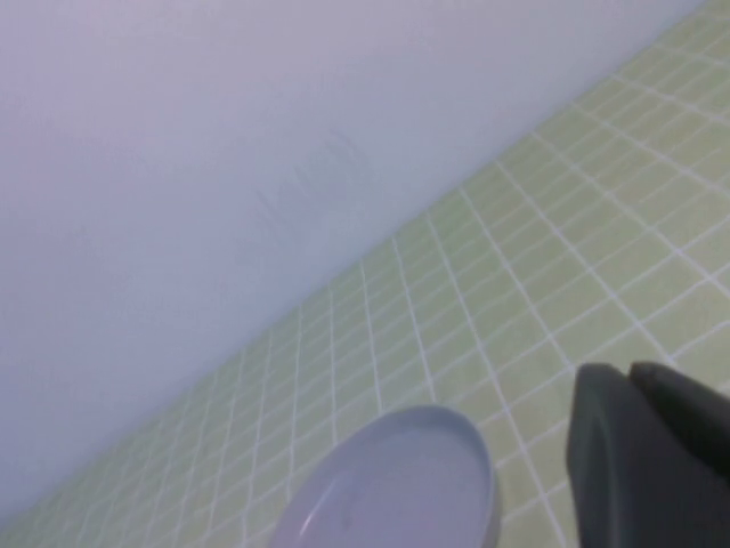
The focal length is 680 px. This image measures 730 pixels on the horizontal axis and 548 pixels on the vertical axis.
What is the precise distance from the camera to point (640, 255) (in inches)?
17.74

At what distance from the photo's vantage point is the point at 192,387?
0.811 metres

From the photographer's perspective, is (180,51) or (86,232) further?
(86,232)

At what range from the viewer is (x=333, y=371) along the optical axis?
60.9cm

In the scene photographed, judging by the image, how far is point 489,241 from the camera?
0.595m

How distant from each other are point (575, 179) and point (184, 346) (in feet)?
1.512

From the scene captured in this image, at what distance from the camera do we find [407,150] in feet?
2.271

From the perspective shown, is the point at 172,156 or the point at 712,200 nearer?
the point at 712,200

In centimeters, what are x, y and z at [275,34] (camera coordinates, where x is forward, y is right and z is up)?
(62.3, -7.2, 22.3)

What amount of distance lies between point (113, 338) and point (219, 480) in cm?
25.1

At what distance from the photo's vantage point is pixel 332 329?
675mm

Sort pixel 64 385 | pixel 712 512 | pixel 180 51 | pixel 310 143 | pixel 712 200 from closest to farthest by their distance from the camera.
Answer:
pixel 712 512 → pixel 712 200 → pixel 180 51 → pixel 310 143 → pixel 64 385

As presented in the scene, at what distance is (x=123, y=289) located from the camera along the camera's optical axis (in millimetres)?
738

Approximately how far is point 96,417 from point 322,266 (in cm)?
33.3

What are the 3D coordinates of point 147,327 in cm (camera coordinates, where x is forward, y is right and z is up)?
(76.6, -23.1, -5.0)

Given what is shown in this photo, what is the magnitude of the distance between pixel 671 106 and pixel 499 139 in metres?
0.173

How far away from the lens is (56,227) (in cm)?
69.5

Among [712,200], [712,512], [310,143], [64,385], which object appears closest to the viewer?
[712,512]

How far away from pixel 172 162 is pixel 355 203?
0.187 meters

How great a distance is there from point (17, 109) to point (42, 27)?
0.260 ft

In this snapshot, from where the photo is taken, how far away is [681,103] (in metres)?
0.557

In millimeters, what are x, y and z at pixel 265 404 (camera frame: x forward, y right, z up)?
(650, -85, -116)

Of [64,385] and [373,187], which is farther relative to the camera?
[64,385]
